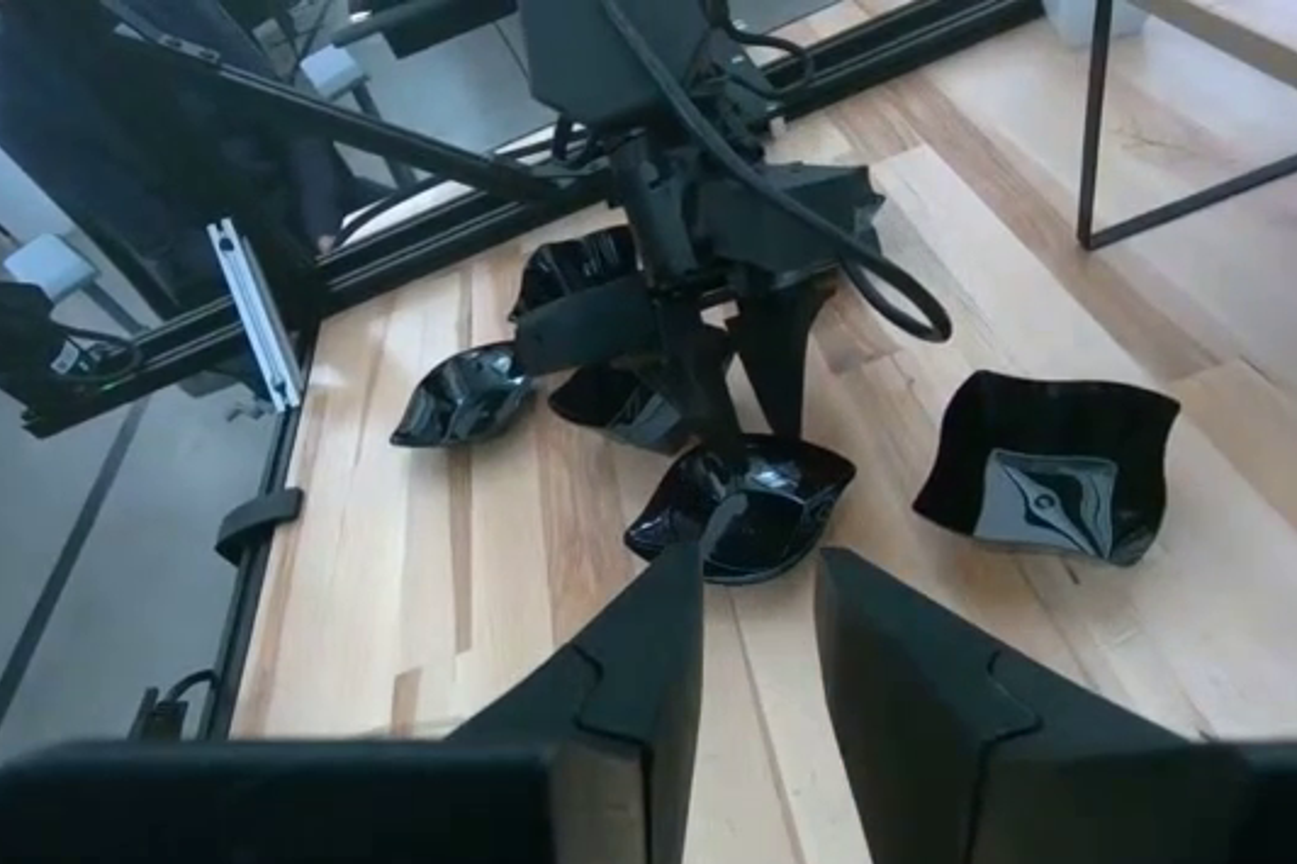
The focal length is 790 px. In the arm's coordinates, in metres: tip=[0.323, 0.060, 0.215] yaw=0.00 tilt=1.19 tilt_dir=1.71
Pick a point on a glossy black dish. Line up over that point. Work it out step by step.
Glossy black dish: at (1050, 470)
Spot straight below the gripper: below the picture
Error right in the picture ≈ 0.091 m
Error up in the picture ≈ 0.179 m
Picture right, in the arm's axes = (cos(yaw), sin(yaw)) = (cos(0.00), sin(0.00)) = (1.000, 0.000)
Picture up, in the arm's axes = (-sin(yaw), cos(yaw)) = (0.000, 1.000)
Move = error right · picture right + error up · picture up = 0.091 · (1.000, 0.000) + 0.179 · (0.000, 1.000) = (0.091, 0.179) m
Target = tip + move = (0.323, 0.060) + (0.091, 0.179) = (0.414, 0.239) m
Distance to move = √(0.091² + 0.179²) = 0.201 m
Lined up already (within 0.02 m)? 0.201 ≥ 0.02, so no
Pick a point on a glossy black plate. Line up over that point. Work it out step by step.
Glossy black plate: at (470, 400)
Spot straight below the gripper: below the picture
Error right in the picture ≈ -0.211 m
Error up in the picture ≈ 0.306 m
Picture right, in the arm's axes = (cos(yaw), sin(yaw)) = (cos(0.00), sin(0.00)) = (1.000, 0.000)
Picture up, in the arm's axes = (-sin(yaw), cos(yaw)) = (0.000, 1.000)
Move = error right · picture right + error up · picture up = -0.211 · (1.000, 0.000) + 0.306 · (0.000, 1.000) = (-0.211, 0.306) m
Target = tip + move = (0.323, 0.060) + (-0.211, 0.306) = (0.112, 0.366) m
Distance to move = √((-0.211)² + 0.306²) = 0.372 m
Lined up already (within 0.02 m)? 0.372 ≥ 0.02, so no
